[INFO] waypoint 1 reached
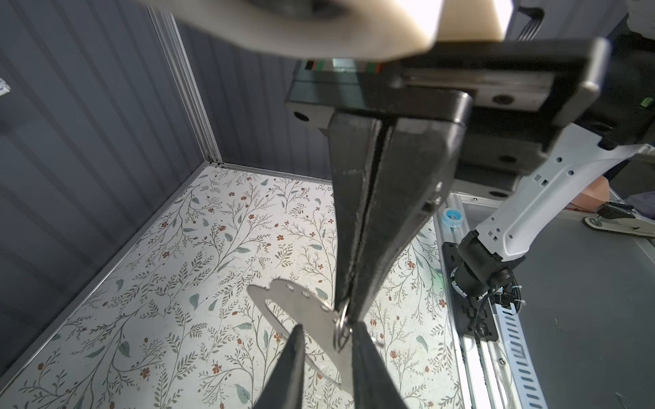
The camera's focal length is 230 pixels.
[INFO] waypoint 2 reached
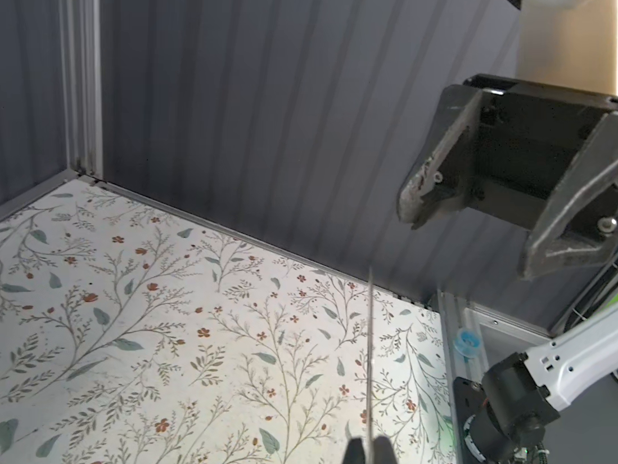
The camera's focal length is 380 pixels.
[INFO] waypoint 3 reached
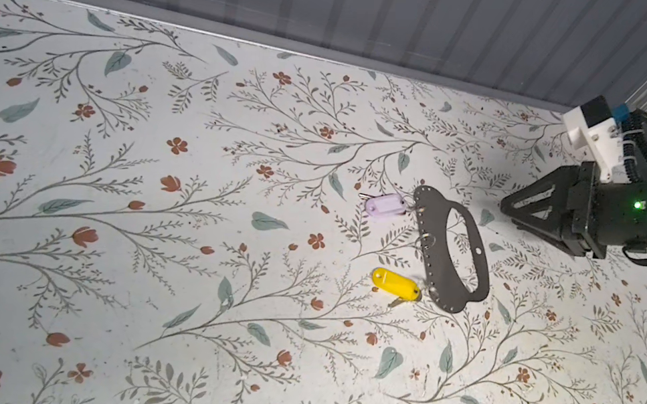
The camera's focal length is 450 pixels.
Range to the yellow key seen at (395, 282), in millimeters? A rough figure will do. 431 mm
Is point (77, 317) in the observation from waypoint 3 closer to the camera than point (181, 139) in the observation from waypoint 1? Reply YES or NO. YES
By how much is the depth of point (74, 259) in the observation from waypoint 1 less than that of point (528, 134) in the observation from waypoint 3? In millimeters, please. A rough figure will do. 186 mm
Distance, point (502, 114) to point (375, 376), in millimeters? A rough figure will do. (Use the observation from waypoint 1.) 91 mm
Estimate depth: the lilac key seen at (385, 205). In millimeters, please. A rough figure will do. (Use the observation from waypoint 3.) 479 mm
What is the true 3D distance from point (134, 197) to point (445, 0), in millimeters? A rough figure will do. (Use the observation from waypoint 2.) 628 mm
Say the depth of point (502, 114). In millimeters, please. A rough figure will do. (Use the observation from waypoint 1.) 80 mm
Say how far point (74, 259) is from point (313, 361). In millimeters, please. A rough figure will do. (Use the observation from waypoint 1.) 510 mm
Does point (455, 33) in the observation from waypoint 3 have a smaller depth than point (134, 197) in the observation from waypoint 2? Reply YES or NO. YES
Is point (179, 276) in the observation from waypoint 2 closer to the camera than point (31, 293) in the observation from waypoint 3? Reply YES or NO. NO
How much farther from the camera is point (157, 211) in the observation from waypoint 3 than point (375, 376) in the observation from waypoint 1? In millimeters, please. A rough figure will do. 344 mm
